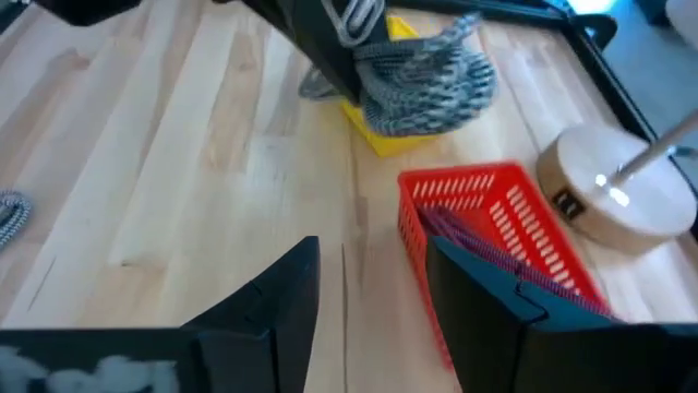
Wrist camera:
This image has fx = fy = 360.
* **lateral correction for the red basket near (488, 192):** Right.
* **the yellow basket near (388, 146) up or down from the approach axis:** Down.
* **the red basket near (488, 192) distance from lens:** 31.0 cm.
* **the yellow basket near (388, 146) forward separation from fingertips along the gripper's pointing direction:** 23.8 cm.
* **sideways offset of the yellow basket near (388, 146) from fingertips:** Right by 2.9 cm.
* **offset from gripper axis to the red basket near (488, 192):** Right by 11.2 cm and down by 5.2 cm.
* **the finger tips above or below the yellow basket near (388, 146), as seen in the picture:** Below.
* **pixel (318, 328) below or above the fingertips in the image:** Below.
